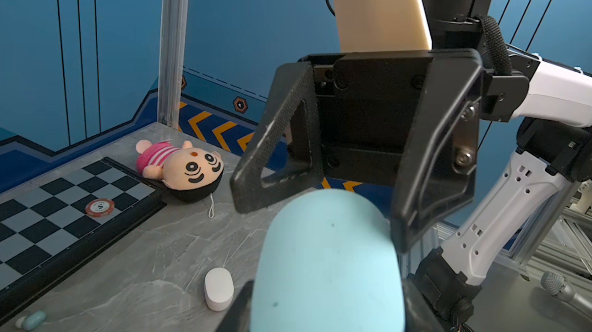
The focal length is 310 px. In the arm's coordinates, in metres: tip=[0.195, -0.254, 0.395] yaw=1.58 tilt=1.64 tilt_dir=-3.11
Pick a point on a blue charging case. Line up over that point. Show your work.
Blue charging case: at (328, 309)
Going straight down, the gripper lands at: (325, 299)
Gap right in the picture ≈ -0.002 m
Gap up in the picture ≈ -0.013 m
Picture right, in the arm's axes = (cos(yaw), sin(yaw)) = (cos(1.58), sin(1.58)) = (-0.009, 1.000)
Picture up, in the arm's axes = (-sin(yaw), cos(yaw)) = (-1.000, -0.009)
Move = gap right × picture right + gap up × picture up = -0.002 × (-0.009, 1.000) + (-0.013) × (-1.000, -0.009) = (0.013, -0.002) m
Target = tip + move = (0.195, -0.254) + (0.013, -0.002) = (0.208, -0.256) m
Distance to move = √(0.013² + (-0.002)²) = 0.013 m
Lined up before moving (within 0.02 m)? 0.013 < 0.02, so yes
